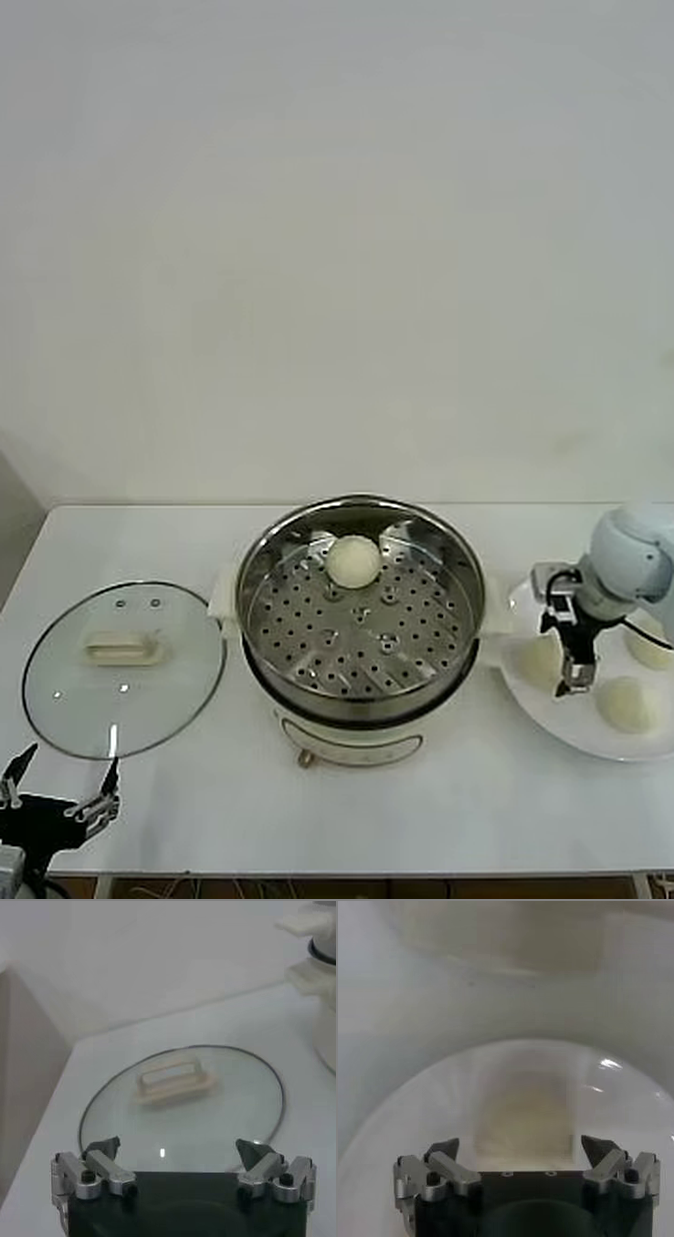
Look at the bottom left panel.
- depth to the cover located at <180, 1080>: 39.2 centimeters.
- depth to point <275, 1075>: 40.9 centimeters.
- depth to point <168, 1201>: 14.1 centimeters.
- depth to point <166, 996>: 66.3 centimeters.
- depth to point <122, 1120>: 42.2 centimeters.
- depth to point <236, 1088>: 40.9 centimeters.
